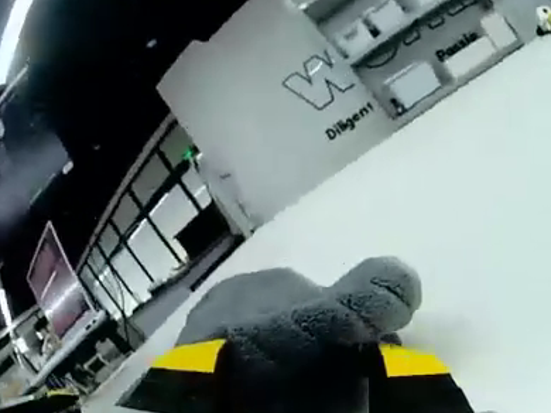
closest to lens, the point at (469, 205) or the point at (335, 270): The point at (469, 205).
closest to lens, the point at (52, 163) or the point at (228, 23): The point at (52, 163).
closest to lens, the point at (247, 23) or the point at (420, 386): The point at (420, 386).
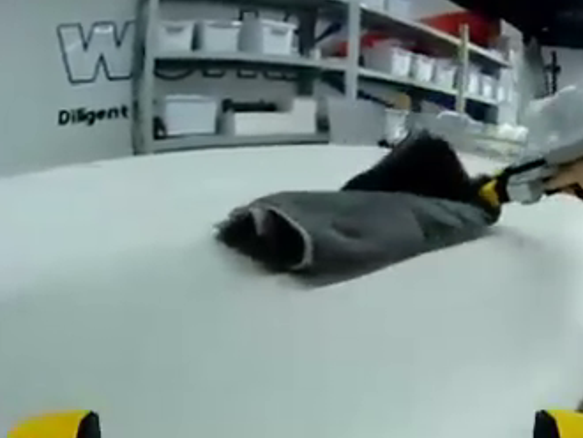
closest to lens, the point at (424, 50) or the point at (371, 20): The point at (371, 20).
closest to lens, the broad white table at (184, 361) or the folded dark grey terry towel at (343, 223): The broad white table.
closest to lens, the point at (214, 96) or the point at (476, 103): The point at (214, 96).
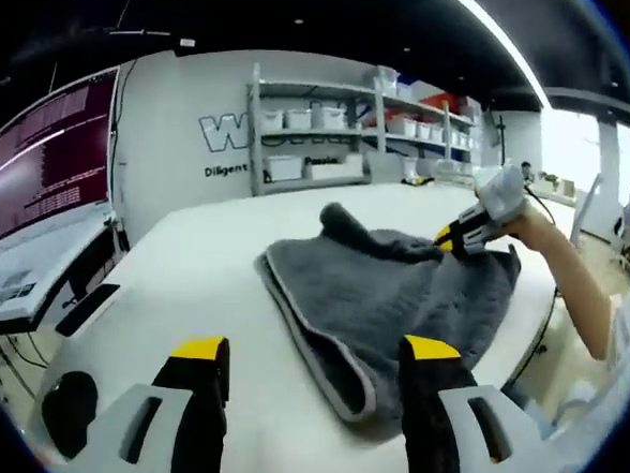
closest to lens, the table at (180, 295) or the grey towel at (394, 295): The grey towel.
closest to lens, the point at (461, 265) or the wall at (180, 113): The point at (461, 265).
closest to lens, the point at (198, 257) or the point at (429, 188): The point at (198, 257).
